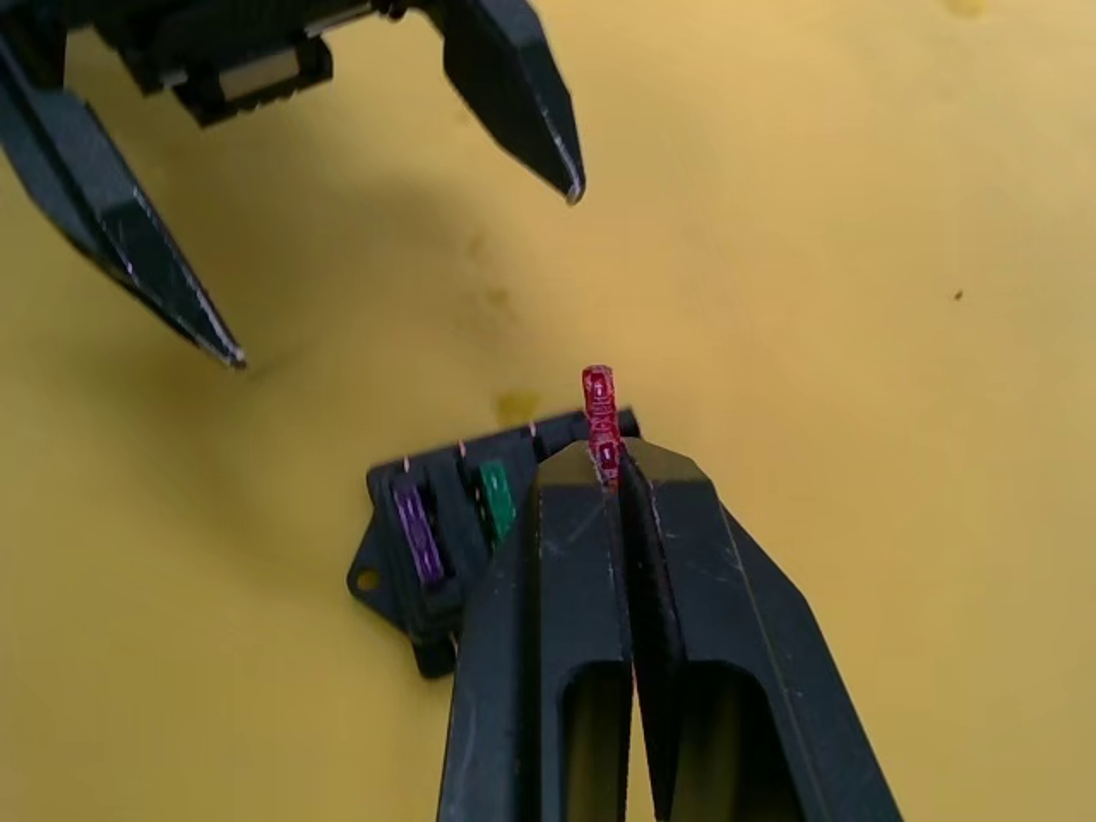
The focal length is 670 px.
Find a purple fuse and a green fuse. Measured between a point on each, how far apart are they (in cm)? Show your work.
Purple fuse: pixel (405, 495), depth ~ 16.4 cm
Green fuse: pixel (492, 488), depth ~ 16.5 cm
Gap in the image plane ~ 2.1 cm
Depth gap = 16.5 - 16.4 = 0.1 cm
Distance = sqrt(gap in the image plane**2 + depth gap**2) = sqrt(2.1**2 + 0.1**2) = 2.1 cm
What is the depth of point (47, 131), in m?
0.120
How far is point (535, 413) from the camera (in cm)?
18.4
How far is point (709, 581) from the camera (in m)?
0.066
